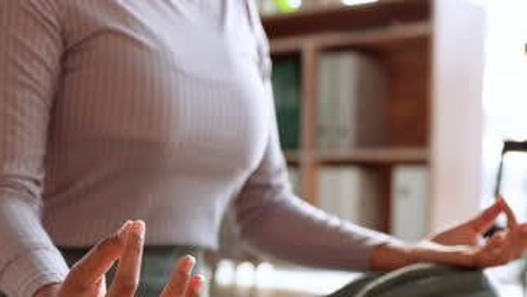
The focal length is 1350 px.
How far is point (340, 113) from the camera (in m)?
4.300
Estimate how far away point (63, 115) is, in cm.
218.5
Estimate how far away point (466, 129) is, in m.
4.168
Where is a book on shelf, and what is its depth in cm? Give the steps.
Location: (352, 100)
Opposite edges: (352, 50), (352, 147)
Size in the image = 147 - 50 = 97 px
Physical size ≈ 31.0 cm
Distance = focal length * physical size / size in the image = 1350 * 31.0 / 97 = 431.4 cm
